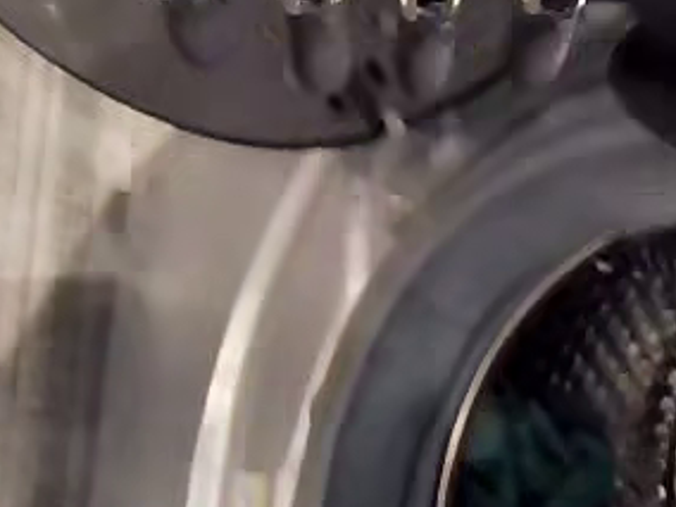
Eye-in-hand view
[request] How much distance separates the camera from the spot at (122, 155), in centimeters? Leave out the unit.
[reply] 62.6
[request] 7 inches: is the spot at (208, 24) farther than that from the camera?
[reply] Yes
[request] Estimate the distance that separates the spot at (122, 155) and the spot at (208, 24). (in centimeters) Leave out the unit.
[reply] 41.8
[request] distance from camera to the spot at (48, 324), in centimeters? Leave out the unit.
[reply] 57.7
